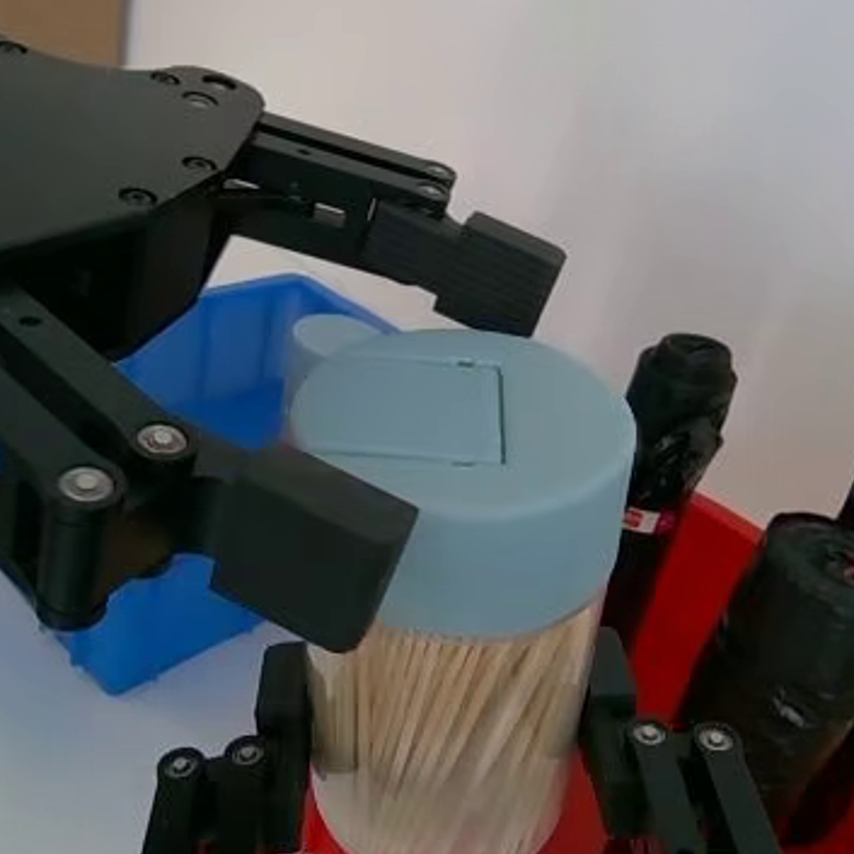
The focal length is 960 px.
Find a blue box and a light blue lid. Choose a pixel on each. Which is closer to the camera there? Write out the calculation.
Blue box: at (211, 368), depth ≈ 54.0 cm
Light blue lid: at (501, 436), depth ≈ 12.6 cm
Compare the depths: 12.6 < 54.0
Closer: light blue lid
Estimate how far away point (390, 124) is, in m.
0.660
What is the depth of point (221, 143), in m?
0.147
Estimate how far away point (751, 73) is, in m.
0.488
